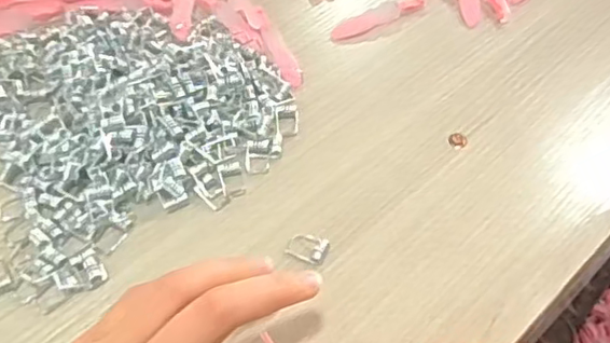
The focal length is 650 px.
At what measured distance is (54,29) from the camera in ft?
1.522

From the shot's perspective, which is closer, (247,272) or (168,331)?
(168,331)

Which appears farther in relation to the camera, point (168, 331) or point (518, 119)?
point (518, 119)

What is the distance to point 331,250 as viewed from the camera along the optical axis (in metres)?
0.369

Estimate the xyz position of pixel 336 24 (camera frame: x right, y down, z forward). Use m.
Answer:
(0.023, -0.107, 0.469)

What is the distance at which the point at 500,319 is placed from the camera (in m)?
0.340

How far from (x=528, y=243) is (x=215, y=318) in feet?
0.644

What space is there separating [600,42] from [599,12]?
0.122 ft

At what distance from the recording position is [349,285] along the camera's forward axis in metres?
0.358

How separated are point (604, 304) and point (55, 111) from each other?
90.3cm

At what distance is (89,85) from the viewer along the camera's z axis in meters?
0.429

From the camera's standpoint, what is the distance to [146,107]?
0.405 m

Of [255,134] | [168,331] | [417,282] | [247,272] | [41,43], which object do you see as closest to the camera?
[168,331]

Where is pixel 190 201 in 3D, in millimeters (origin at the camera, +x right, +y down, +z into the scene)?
(-66, 17, 390)

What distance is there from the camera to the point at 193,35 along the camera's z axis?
1.490 ft

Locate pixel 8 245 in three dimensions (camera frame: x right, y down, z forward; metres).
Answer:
(-0.159, 0.040, 0.373)

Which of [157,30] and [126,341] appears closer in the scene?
[126,341]

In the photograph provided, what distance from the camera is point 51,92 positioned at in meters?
0.431

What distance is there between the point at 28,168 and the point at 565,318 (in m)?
0.554

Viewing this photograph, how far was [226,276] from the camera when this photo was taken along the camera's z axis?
0.285 m

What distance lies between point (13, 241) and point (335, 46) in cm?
23.4

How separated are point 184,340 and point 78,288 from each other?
0.408ft

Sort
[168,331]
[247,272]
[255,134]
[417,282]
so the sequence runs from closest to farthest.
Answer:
[168,331]
[247,272]
[417,282]
[255,134]
